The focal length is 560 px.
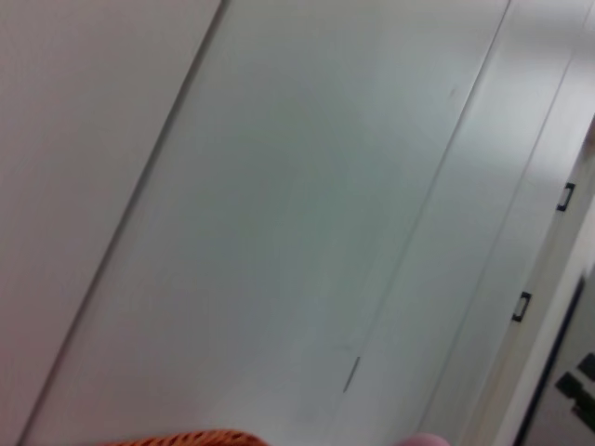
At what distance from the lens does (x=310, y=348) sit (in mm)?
500

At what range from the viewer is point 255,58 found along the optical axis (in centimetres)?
33.5

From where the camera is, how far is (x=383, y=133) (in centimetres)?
47.4

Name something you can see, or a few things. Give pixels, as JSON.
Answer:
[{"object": "peach", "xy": [424, 440]}]

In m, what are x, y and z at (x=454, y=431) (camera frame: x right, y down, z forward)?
(0.266, 0.338, 0.936)

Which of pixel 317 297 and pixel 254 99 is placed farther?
pixel 317 297

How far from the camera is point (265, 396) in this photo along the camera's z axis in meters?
0.466

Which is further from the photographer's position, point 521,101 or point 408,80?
point 521,101

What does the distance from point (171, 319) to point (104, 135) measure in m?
0.129

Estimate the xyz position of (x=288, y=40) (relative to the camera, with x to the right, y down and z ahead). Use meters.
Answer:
(-0.002, -0.114, 0.351)

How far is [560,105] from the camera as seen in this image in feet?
2.619

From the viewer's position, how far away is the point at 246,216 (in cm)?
37.8

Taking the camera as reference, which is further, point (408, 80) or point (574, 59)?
point (574, 59)

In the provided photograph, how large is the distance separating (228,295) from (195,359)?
1.87 inches

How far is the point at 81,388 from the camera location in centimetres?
31.9

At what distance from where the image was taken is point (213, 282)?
0.374 m

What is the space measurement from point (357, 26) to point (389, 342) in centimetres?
35.8

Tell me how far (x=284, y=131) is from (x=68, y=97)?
0.498 feet
